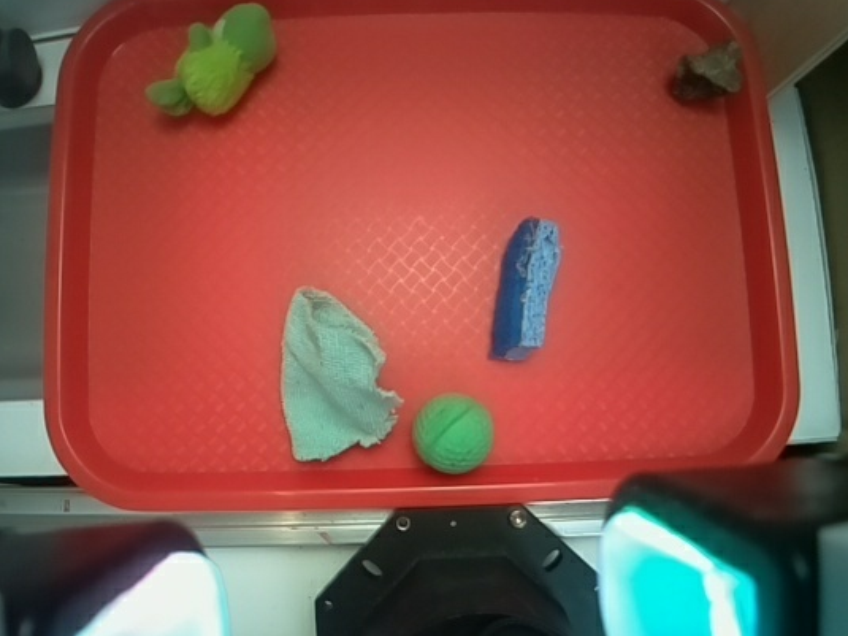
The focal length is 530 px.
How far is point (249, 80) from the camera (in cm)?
27.9
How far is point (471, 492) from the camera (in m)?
0.265
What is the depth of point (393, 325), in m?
0.286
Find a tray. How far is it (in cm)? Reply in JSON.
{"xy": [412, 75], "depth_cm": 29.6}
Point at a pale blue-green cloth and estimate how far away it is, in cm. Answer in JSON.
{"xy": [332, 375], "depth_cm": 23.5}
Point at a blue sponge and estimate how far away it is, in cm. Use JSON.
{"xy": [525, 287], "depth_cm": 25.8}
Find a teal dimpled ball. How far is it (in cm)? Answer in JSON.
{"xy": [452, 435], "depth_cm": 25.2}
